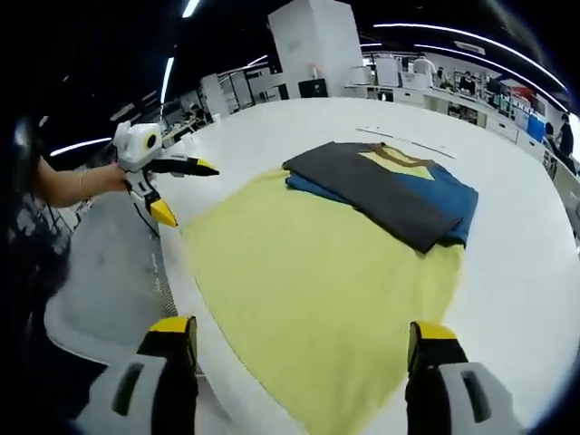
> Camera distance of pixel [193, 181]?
~445 millimeters
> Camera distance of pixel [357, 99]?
~927 millimeters
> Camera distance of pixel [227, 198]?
~335 millimeters
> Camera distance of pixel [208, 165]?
~307 millimeters
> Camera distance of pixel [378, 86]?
~1709 millimeters
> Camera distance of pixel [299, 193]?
~297 millimeters
